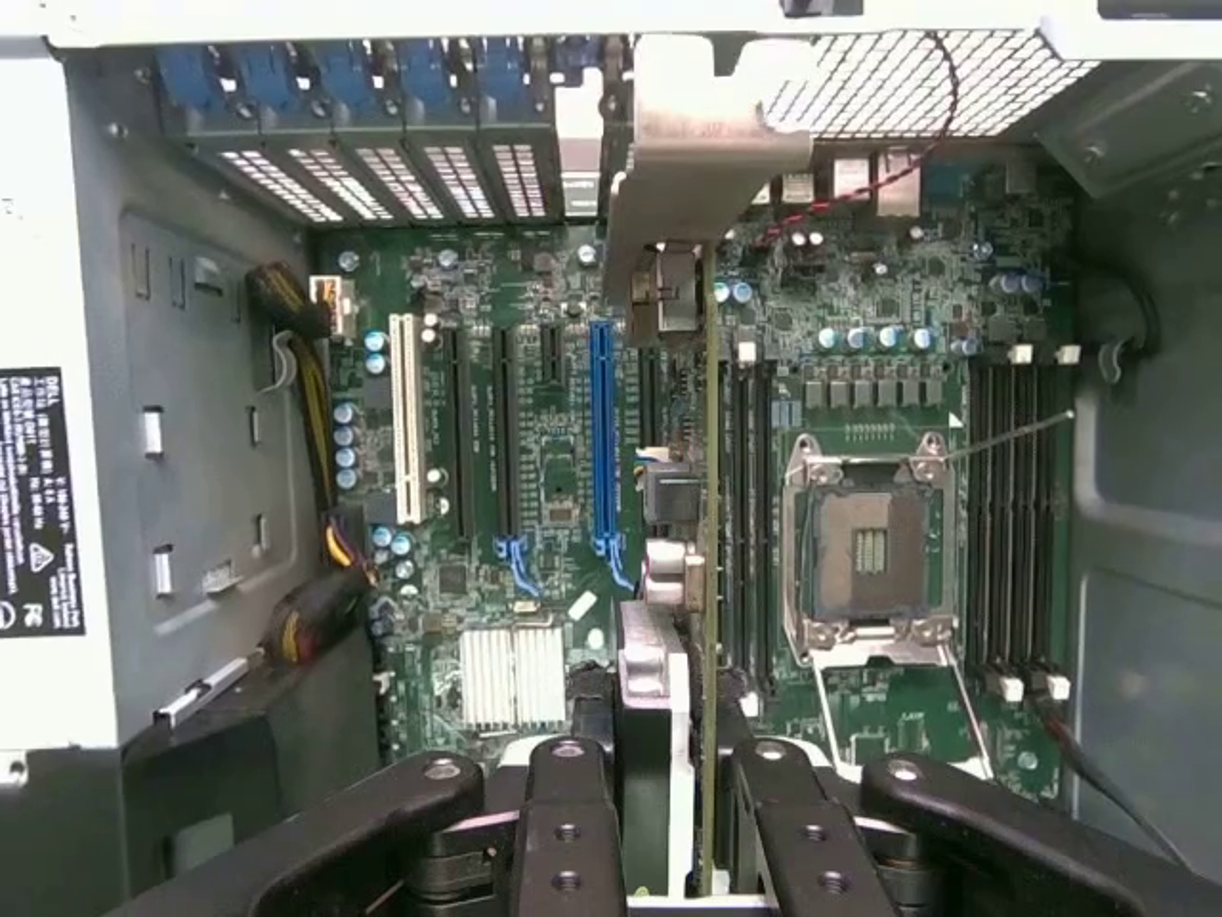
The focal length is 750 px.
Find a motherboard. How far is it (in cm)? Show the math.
Location: (506, 434)
Edge pixels: (339, 475), (1068, 480)
Span in pixels = √((1068 - 339)² + (480 - 475)²) = 729 px
True span ≈ 31.7 cm
Depth = focal length × true span / span in pixels = 750 × 31.7 / 729 = 32.6 cm
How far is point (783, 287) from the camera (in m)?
0.320
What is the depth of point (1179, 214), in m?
0.267
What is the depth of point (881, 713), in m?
0.335
